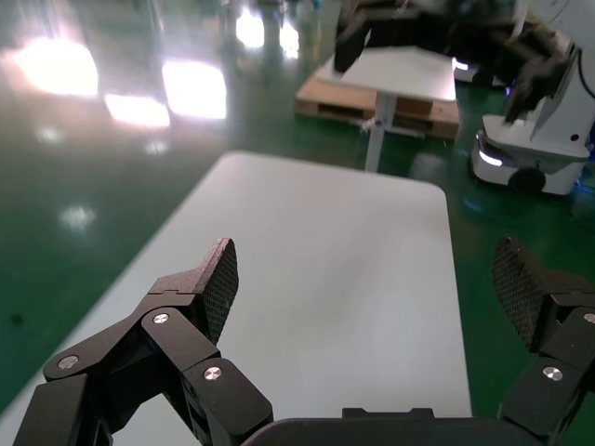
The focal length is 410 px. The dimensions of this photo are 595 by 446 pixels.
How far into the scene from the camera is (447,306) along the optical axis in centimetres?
57.1

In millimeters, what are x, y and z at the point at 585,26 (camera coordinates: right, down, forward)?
(337, -231, 445)

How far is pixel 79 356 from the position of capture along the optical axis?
10.0cm

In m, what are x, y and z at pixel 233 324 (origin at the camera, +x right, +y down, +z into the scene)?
(-0.079, 0.128, 0.517)

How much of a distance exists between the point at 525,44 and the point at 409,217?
0.478 meters

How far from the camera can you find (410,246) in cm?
66.1

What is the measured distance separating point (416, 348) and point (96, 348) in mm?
474

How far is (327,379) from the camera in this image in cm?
46.7

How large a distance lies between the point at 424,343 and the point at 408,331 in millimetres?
26

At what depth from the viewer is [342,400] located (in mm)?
449

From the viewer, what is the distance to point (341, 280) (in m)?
0.591

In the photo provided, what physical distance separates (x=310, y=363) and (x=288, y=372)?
0.095ft

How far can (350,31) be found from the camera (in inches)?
10.30

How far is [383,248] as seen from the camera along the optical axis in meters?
0.652

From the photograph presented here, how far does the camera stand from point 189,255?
2.005 feet

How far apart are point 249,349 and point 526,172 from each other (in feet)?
5.436

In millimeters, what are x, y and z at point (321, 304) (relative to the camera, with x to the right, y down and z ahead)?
(34, 112, 554)
